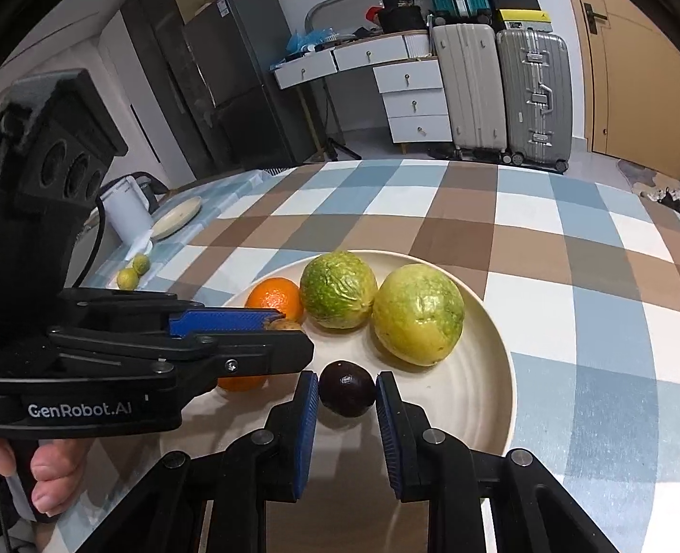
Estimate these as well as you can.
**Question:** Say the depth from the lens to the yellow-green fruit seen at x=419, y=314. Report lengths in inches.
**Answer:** 5.0 in.

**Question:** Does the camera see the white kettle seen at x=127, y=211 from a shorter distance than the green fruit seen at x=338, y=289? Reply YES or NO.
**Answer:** NO.

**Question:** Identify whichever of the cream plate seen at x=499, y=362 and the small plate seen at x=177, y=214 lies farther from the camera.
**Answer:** The small plate.

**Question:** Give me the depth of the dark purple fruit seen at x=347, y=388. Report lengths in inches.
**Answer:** 4.3 in.

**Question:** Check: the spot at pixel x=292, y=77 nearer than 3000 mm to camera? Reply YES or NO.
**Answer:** YES.

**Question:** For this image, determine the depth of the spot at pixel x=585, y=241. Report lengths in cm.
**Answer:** 18.0 cm.

